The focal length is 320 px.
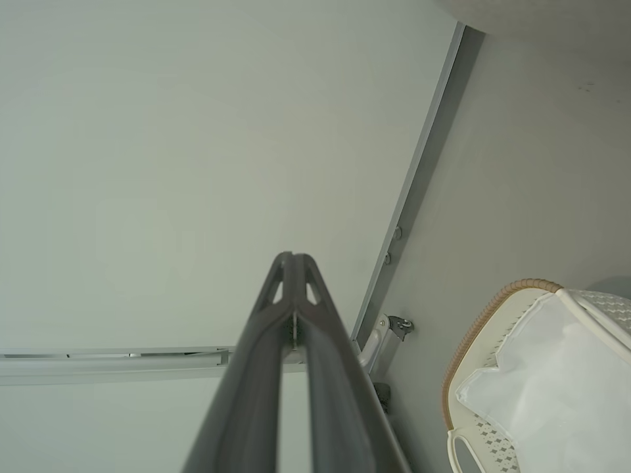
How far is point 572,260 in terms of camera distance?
0.498 m

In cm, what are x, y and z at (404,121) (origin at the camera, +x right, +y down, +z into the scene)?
(18.9, -24.7, 71.2)

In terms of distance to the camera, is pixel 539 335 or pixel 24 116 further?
pixel 24 116

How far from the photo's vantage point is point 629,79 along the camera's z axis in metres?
0.429

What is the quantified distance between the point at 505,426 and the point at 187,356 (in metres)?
0.783

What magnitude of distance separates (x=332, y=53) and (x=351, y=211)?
352 mm

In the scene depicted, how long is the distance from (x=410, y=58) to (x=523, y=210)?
0.352m

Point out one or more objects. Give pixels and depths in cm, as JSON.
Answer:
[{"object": "basket", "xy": [487, 316], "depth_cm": 45.7}]

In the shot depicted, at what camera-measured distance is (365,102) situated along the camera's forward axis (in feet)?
2.208

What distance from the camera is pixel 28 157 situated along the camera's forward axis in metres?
0.574

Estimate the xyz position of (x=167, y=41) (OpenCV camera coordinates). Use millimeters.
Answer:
(-261, -348, 542)

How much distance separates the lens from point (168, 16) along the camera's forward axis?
52.3 centimetres

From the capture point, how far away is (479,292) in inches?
26.22

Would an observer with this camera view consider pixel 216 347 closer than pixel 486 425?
No

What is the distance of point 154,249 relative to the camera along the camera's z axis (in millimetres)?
748

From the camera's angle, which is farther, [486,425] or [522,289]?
[486,425]

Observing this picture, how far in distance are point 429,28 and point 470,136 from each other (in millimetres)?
228

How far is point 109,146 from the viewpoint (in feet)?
1.988
